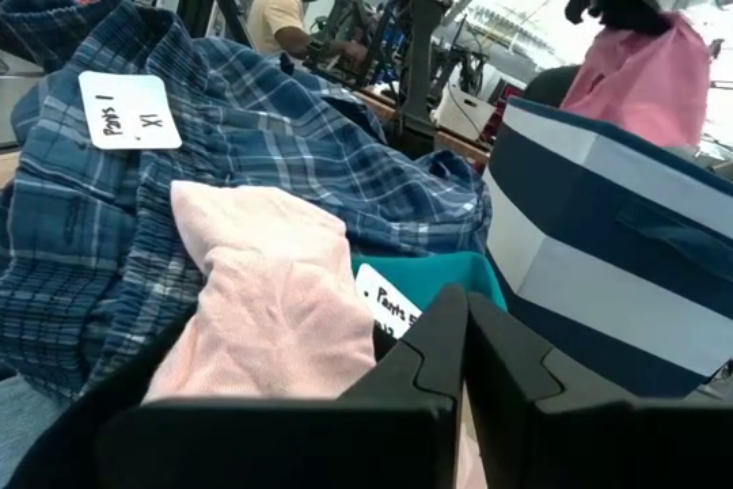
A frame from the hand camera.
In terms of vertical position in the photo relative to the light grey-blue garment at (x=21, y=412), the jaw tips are further up.
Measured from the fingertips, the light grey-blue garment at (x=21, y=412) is 24.7 cm away.
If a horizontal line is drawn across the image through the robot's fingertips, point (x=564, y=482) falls below it.
